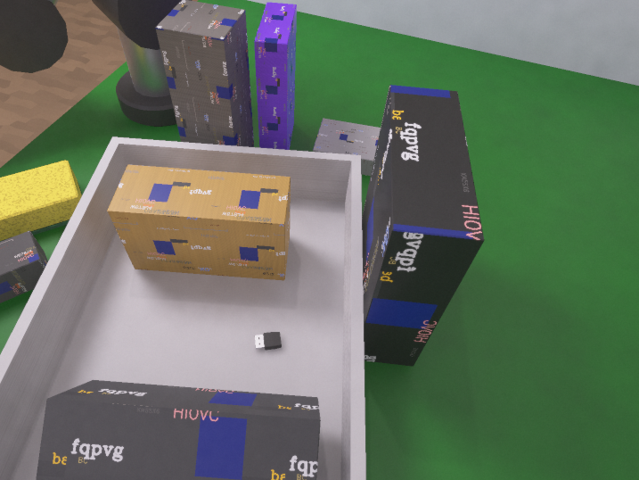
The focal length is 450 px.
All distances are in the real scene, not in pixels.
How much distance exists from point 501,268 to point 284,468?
1.166ft

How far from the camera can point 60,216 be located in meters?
0.53

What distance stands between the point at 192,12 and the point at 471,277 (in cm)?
42.9

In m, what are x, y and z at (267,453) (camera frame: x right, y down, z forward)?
(-0.037, 0.154, 0.323)

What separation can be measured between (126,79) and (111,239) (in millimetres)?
289

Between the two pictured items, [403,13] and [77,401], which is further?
[403,13]

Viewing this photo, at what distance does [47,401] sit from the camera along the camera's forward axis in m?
0.32

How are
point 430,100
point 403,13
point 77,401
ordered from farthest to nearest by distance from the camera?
point 403,13
point 430,100
point 77,401

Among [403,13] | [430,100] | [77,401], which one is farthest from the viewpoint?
[403,13]

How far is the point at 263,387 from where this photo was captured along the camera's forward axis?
0.43m

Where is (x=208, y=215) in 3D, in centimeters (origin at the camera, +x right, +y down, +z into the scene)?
(-10.8, -2.4, 43.4)

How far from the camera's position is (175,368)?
0.44 meters

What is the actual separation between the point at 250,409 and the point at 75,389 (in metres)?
0.14

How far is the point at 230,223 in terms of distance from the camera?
436mm

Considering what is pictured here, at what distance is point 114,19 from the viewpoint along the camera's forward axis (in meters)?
0.55

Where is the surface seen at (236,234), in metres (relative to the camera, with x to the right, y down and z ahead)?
(-0.083, -0.006, 0.449)

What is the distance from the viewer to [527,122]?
0.73 metres

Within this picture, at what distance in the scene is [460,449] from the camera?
415 mm

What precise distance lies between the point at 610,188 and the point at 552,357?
30.6 centimetres

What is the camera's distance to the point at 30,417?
0.39 metres

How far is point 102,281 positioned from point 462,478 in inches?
16.25

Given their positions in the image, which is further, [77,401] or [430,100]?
[430,100]

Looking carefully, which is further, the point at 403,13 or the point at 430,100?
the point at 403,13
